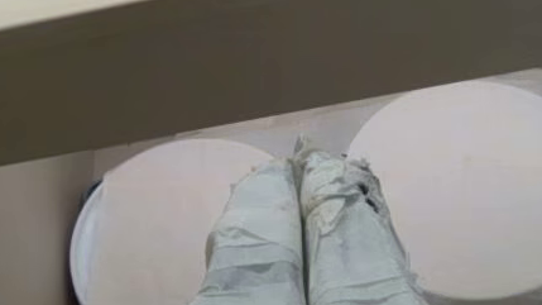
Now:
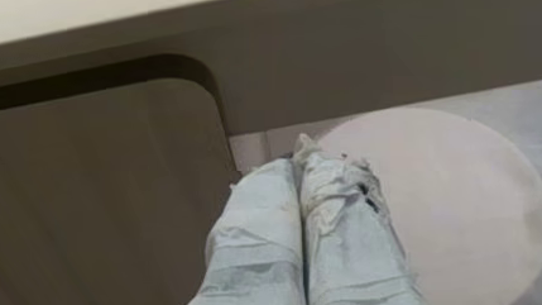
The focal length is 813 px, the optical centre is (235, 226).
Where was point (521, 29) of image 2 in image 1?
[89, 99]
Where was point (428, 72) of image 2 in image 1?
[27, 135]
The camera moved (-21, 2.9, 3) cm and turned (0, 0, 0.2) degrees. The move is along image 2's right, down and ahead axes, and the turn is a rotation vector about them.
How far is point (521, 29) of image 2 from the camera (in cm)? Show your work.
Same point in image 1: (89, 99)
Lens distortion: small
With the camera's turn undone = (89, 99) rotated by (0, 0, -0.2) degrees = (89, 100)
Parallax in x = 89 - 521 = -432 px
Pixels from centre = 89 - 235 = -146 px
Depth = (focal length * move right - pixels from centre * move ahead) / parallax = (813 * (-21) - (-146) * 3) / (-432) = (-17073 - (-438)) / (-432) = -16635 / (-432) = 38.5 cm
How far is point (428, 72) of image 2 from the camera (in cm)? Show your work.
Same point in image 1: (27, 135)
Lens distortion: small
With the camera's turn undone = (27, 135) rotated by (0, 0, -0.2) degrees = (27, 136)
Parallax in x = 27 - 428 = -401 px
Pixels from centre = 27 - 235 = -208 px
Depth = (focal length * move right - pixels from centre * move ahead) / parallax = (813 * (-21) - (-208) * 3) / (-401) = (-17073 - (-624)) / (-401) = -16449 / (-401) = 41.0 cm
